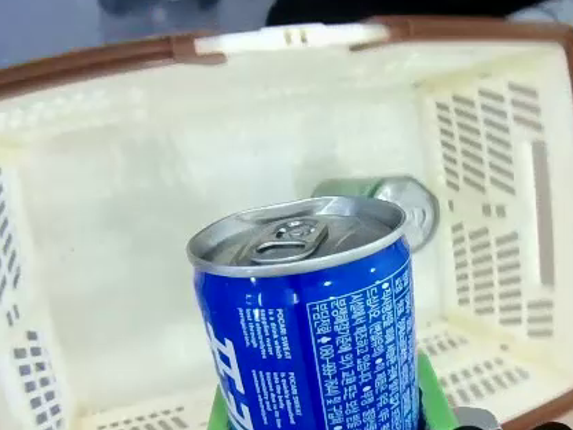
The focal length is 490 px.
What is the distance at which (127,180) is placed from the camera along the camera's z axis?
1.272 feet

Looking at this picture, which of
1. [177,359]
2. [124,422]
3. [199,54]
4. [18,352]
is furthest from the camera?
[177,359]

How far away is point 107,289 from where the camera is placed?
389 mm

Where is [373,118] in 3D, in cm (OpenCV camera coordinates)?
(7.8, -8.9, 44.2)

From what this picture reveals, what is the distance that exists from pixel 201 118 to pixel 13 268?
0.189 meters

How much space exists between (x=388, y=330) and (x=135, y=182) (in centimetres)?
32.8

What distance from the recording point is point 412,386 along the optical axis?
108mm

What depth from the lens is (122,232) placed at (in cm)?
39.0

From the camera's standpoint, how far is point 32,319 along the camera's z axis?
0.324 meters

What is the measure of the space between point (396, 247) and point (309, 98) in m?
0.341

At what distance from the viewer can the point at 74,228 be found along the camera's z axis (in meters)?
0.378

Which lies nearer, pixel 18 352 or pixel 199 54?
pixel 199 54

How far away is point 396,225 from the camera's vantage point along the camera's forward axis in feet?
0.355

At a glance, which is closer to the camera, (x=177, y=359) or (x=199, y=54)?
(x=199, y=54)

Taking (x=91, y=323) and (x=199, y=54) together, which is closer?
(x=199, y=54)

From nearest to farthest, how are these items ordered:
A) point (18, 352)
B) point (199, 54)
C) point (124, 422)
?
point (199, 54) < point (18, 352) < point (124, 422)

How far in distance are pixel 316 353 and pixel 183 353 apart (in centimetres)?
34.2

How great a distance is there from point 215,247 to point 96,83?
145mm

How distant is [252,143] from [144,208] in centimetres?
10.3

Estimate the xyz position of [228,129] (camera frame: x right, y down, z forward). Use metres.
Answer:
(-0.048, -0.071, 0.407)

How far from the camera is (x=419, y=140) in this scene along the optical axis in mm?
458

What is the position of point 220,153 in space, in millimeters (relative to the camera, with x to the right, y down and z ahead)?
(-55, -52, 407)

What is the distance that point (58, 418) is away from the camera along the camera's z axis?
12.58 inches
